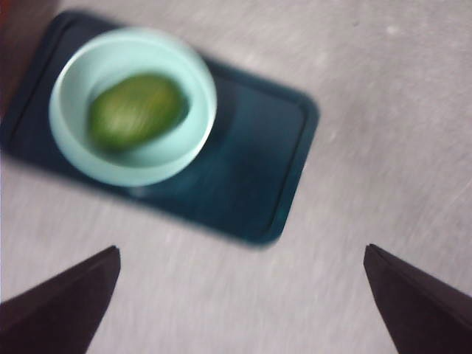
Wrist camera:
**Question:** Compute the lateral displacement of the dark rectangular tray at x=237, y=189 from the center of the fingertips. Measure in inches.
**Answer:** left 0.2 inches

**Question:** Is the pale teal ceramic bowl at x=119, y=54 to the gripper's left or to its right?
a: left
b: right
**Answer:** a

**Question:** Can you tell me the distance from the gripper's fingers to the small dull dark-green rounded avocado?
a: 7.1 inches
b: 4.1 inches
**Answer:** a

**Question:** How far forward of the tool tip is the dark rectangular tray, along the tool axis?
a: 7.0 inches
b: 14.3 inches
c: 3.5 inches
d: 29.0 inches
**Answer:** a

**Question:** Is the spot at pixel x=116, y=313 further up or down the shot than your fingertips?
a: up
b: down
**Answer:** b

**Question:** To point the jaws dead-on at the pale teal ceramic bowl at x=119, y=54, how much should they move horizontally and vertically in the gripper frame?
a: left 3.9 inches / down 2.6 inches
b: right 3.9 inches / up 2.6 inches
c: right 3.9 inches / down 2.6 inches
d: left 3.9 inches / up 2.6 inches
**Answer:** d

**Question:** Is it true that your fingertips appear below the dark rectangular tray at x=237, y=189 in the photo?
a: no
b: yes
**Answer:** b

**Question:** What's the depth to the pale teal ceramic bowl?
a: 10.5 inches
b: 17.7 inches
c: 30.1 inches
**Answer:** a

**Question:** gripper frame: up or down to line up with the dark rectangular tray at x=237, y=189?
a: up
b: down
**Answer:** b

